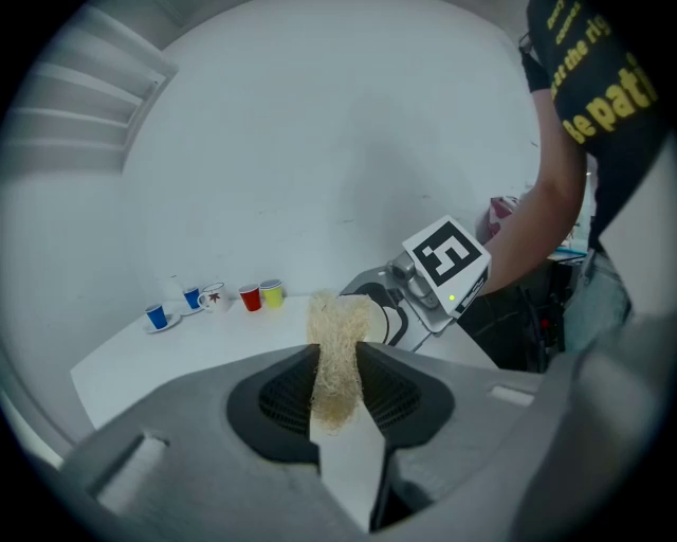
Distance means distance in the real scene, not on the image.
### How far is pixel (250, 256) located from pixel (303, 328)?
0.341 m.

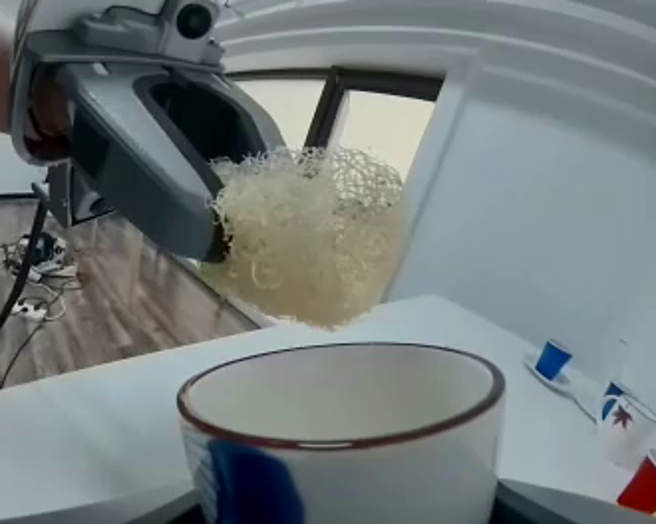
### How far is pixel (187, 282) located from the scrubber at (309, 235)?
2.449 m.

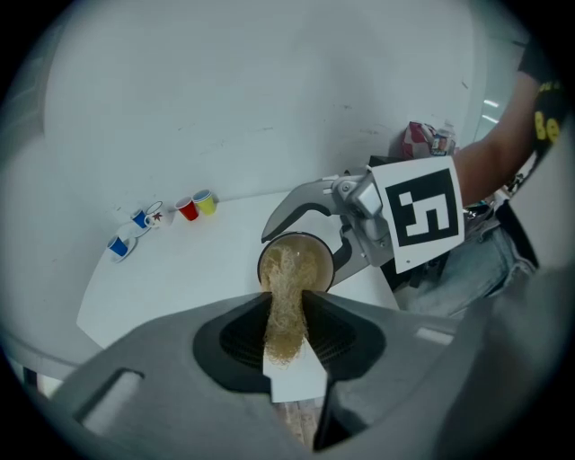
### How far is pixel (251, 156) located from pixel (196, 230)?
0.331 m.

